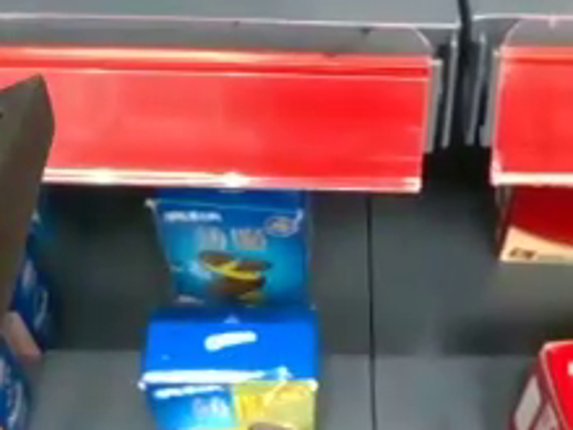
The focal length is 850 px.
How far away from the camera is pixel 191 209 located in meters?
0.53

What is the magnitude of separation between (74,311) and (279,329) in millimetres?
197

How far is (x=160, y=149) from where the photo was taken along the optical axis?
0.24 m

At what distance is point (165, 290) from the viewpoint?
0.61m

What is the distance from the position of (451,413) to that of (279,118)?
388 millimetres

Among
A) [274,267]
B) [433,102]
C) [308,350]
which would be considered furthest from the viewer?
[274,267]

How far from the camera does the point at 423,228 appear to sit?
64.4 centimetres

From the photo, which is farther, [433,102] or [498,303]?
[498,303]

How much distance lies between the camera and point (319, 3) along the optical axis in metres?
0.23

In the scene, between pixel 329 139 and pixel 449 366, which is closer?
pixel 329 139

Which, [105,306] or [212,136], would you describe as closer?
[212,136]

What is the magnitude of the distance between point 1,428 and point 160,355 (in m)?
0.12

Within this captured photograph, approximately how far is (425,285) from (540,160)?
0.39 metres

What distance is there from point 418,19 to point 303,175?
0.179ft

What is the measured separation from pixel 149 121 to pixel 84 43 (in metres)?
0.03

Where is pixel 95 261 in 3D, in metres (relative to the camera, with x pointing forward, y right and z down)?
(0.629, -0.138, 0.033)

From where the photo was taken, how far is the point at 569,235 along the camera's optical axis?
60.5 cm

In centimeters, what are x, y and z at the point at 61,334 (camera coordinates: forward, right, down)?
(60.0, -15.4, 8.1)

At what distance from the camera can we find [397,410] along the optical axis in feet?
1.89

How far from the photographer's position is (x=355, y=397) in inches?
22.91

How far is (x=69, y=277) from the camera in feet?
2.05

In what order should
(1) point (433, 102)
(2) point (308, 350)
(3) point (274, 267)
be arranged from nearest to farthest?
(1) point (433, 102) < (2) point (308, 350) < (3) point (274, 267)

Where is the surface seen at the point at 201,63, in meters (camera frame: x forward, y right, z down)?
(0.227, -0.023, -0.041)
